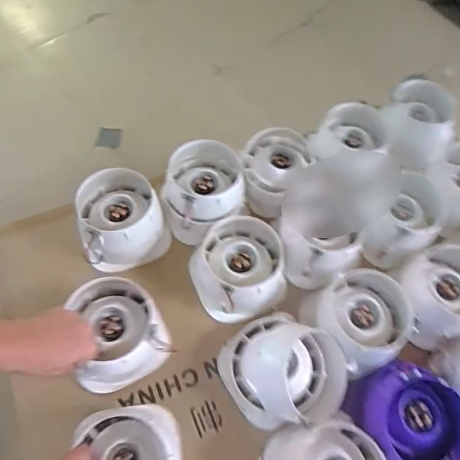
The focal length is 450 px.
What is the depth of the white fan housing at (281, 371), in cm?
61.7
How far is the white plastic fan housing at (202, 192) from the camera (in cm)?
73.1
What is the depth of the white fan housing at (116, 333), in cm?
61.7
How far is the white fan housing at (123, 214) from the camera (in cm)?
71.1
